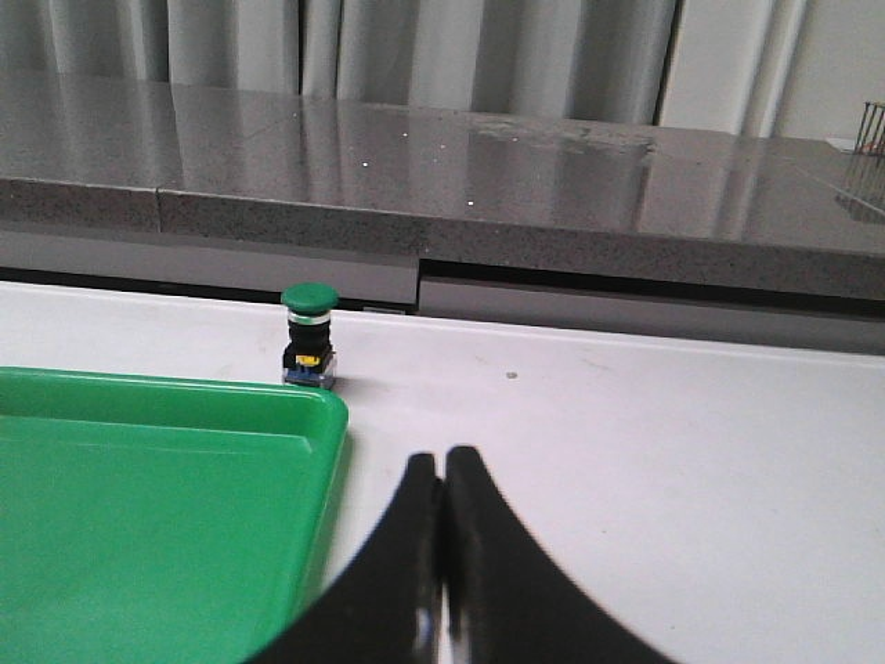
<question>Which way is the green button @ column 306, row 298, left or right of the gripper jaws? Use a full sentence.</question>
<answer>The green button @ column 306, row 298 is positioned to the gripper's left.</answer>
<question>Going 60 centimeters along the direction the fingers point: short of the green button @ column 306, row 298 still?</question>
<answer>no</answer>
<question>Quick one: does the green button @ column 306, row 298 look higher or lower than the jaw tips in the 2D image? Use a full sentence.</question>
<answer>In the 2D image, the green button @ column 306, row 298 appears higher than the jaw tips.</answer>
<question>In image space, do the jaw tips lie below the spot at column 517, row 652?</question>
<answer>No.</answer>
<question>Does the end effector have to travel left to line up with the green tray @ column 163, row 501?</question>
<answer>yes</answer>
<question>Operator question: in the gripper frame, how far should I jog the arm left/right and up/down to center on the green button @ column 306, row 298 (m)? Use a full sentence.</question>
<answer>To center the green button @ column 306, row 298 on the tool axis, the gripper moves 0.09 meters to the left and 0.08 meters down.</answer>
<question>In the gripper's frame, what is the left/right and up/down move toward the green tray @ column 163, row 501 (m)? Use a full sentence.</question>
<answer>The in-plane displacement from the gripper axis to the green tray @ column 163, row 501 amounts to 0.16 meters to the left and 0.16 meters down.</answer>
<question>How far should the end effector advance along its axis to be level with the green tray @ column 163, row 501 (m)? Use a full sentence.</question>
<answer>In the gripper's forward direction, the gap from the tips to the green tray @ column 163, row 501 measures 0.23 meters.</answer>
